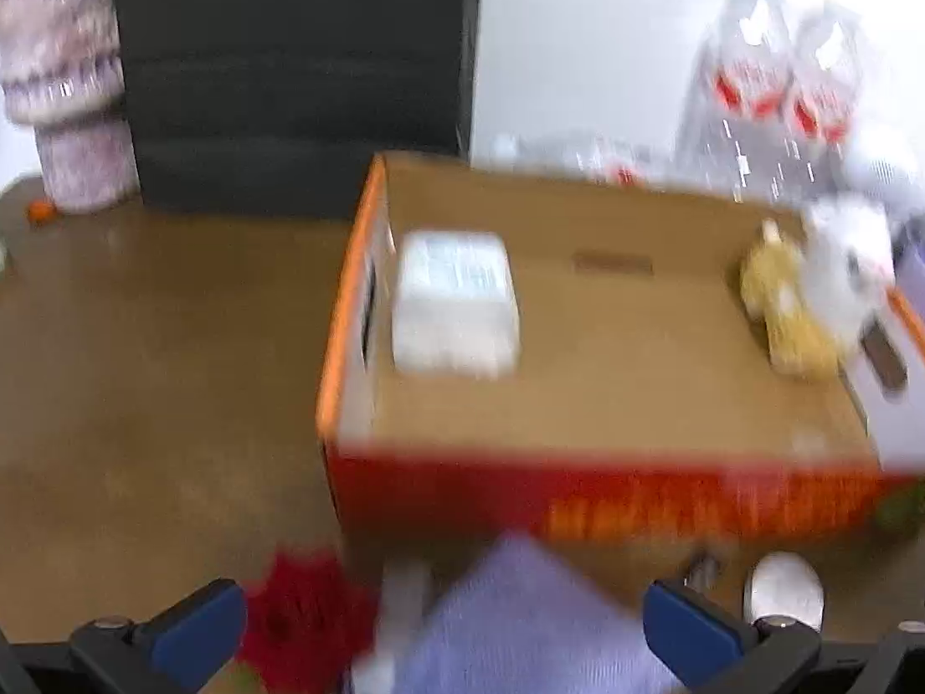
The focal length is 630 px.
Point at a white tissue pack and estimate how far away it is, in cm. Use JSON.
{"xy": [455, 305], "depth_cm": 30.9}
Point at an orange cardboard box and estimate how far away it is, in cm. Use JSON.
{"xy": [617, 490], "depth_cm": 22.9}
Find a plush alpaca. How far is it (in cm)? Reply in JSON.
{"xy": [818, 289], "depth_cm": 29.7}
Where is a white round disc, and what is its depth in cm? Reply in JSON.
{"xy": [784, 590], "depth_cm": 24.4}
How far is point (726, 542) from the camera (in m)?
0.267
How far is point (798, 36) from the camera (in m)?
0.349
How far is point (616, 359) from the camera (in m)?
0.346
